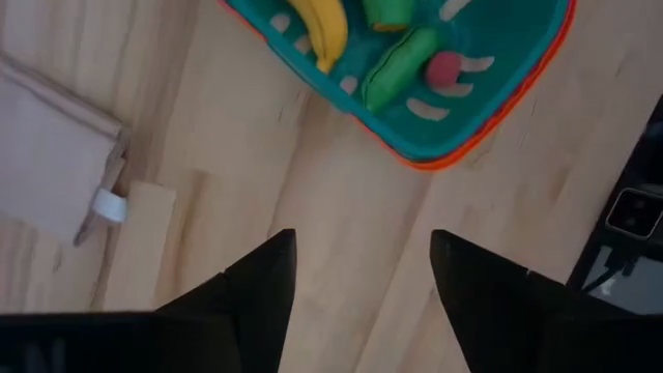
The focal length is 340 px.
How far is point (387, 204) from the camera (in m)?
0.335
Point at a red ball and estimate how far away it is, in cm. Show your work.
Position in the image: (443, 68)
Edges: (426, 69), (461, 69)
Size in pixels = 461 - 426 = 35 px
Actual size ≈ 3.0 cm
Distance = focal length · actual size / size in pixels = 340 · 3.0 / 35 = 29.1 cm
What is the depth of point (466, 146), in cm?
25.1
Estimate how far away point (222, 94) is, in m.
0.298
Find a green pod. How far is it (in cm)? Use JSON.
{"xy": [399, 67], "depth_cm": 28.6}
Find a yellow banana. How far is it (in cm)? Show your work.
Position in the image: (322, 29)
Edges: (308, 36), (346, 19)
Size in pixels = √((346 - 308)² + (36 - 19)²) = 42 px
Actual size ≈ 3.3 cm
Distance = focal length · actual size / size in pixels = 340 · 3.3 / 42 = 26.7 cm
